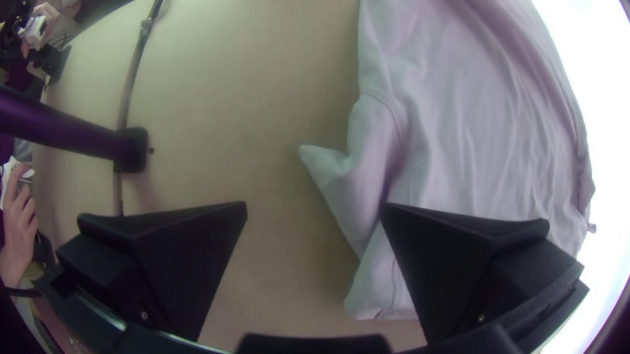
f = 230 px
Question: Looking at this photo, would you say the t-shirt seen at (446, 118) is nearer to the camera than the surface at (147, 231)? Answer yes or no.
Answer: no

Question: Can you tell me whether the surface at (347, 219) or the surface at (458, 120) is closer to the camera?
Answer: the surface at (347, 219)

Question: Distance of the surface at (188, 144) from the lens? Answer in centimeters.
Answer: 18.0 cm

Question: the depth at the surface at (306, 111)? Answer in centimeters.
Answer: 18.8 cm

